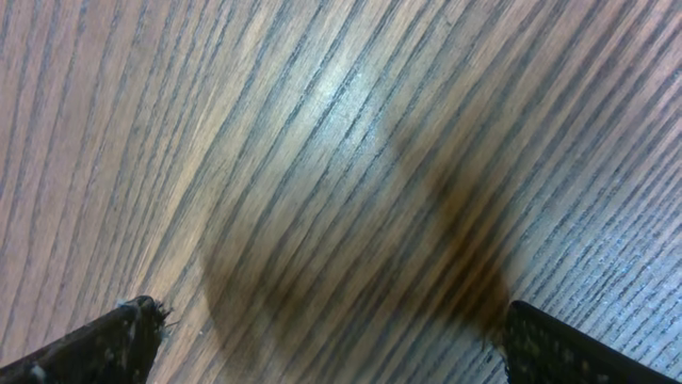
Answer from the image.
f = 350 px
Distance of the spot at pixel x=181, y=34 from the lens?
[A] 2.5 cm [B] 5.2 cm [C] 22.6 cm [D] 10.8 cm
[D] 10.8 cm
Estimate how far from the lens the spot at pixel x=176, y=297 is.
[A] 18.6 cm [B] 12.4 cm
[B] 12.4 cm
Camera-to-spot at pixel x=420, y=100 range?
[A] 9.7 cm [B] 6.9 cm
[A] 9.7 cm
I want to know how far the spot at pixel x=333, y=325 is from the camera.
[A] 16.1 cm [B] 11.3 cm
[B] 11.3 cm
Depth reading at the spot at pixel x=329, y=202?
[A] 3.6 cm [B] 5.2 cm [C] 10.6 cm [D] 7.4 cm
[C] 10.6 cm
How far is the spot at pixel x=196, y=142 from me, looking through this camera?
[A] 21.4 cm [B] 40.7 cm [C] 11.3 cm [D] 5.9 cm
[C] 11.3 cm
